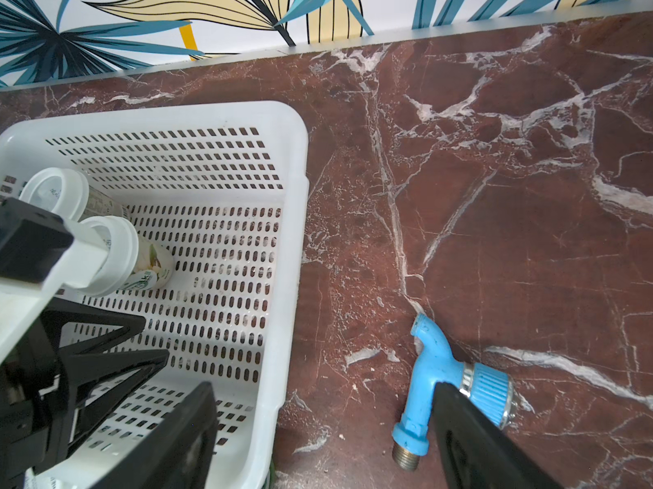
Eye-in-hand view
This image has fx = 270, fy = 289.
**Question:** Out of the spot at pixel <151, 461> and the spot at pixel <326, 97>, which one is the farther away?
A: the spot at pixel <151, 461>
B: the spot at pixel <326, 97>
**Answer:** B: the spot at pixel <326, 97>

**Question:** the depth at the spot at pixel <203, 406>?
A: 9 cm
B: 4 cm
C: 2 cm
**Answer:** A: 9 cm

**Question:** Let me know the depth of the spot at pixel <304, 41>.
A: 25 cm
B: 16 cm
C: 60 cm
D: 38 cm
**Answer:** D: 38 cm

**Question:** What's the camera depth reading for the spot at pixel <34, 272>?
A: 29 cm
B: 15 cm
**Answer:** B: 15 cm

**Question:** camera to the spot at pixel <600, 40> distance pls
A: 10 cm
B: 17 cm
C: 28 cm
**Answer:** C: 28 cm

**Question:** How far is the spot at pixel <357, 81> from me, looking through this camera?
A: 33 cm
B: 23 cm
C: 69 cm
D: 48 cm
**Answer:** A: 33 cm

